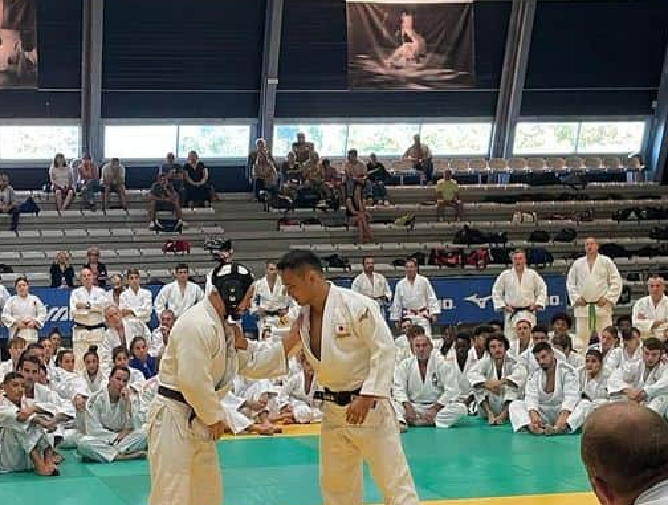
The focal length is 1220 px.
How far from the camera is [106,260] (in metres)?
18.6

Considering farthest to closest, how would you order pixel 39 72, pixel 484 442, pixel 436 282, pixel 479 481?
pixel 39 72
pixel 436 282
pixel 484 442
pixel 479 481

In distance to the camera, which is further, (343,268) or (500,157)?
(500,157)

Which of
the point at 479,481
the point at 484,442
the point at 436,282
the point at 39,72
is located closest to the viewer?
the point at 479,481

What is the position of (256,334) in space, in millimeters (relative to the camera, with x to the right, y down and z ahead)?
(-1033, 1093, 16165)

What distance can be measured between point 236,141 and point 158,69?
200cm

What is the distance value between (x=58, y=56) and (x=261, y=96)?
3666mm

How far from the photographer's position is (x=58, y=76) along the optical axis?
68.7ft

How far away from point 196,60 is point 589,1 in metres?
7.27

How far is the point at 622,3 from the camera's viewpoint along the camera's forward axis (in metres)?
23.3

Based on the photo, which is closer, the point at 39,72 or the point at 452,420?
the point at 452,420

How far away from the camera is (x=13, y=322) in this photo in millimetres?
14011

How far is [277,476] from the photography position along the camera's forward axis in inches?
365

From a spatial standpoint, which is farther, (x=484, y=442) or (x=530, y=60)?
(x=530, y=60)

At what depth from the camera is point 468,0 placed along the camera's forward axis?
68.1ft

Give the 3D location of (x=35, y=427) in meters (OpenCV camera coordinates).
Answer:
(-2.38, 1.39, 9.50)

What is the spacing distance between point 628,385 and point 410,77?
1175 cm

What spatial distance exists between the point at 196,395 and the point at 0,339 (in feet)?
30.0

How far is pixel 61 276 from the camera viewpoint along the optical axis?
1658 centimetres

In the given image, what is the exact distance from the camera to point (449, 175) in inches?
875

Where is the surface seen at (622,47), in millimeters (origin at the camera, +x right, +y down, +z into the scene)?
(5369, -3841, 23644)

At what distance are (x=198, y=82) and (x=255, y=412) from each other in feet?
35.3

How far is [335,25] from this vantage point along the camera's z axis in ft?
72.7
